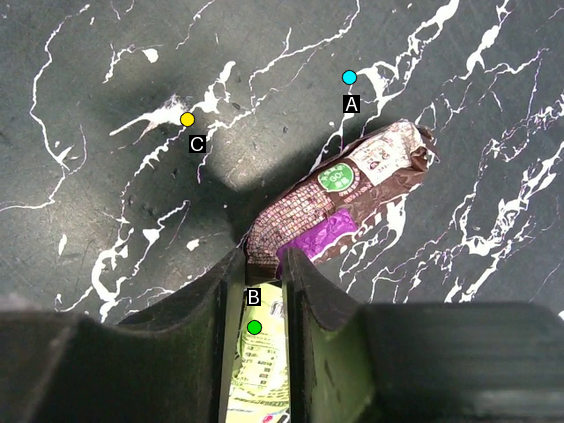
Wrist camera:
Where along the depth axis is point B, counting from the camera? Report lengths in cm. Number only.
18.3
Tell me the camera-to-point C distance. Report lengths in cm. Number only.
16.1
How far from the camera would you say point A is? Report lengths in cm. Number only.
17.9
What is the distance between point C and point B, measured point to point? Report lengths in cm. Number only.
11.0
